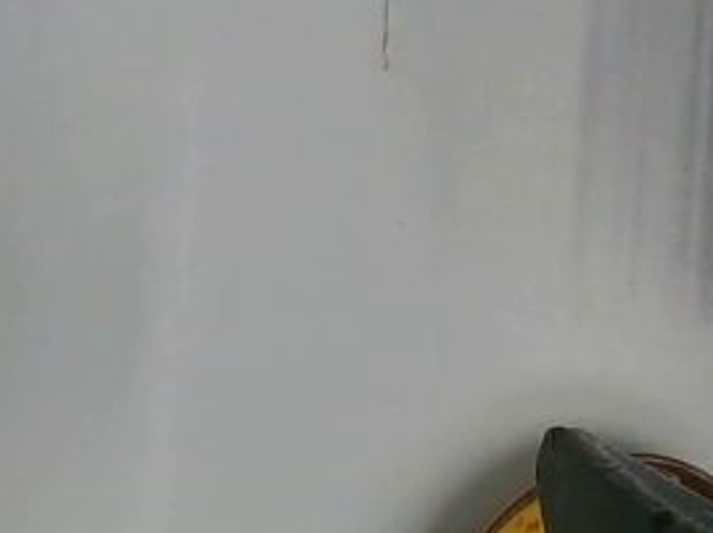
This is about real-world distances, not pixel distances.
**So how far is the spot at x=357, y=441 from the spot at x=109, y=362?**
Around 8.0 centimetres, point to point.

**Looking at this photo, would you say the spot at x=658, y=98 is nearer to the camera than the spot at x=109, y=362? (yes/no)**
No

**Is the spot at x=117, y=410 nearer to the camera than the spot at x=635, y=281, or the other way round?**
The spot at x=117, y=410 is closer to the camera.

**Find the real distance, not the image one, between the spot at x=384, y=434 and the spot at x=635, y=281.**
Straight line: 10.6 centimetres.

